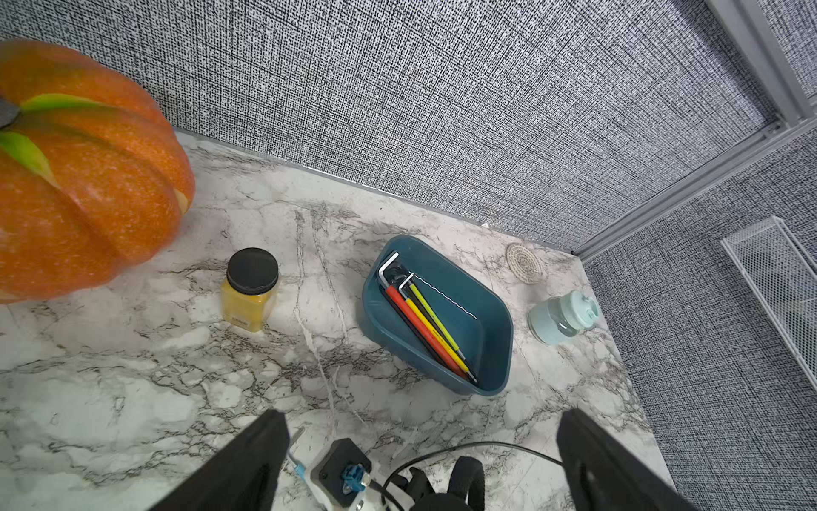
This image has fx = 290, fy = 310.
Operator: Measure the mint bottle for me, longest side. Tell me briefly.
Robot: Somewhere around 126 millimeters.
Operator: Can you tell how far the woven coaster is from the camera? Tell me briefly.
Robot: 682 millimeters or so.
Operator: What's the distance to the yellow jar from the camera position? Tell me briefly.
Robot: Depth: 263 millimeters.
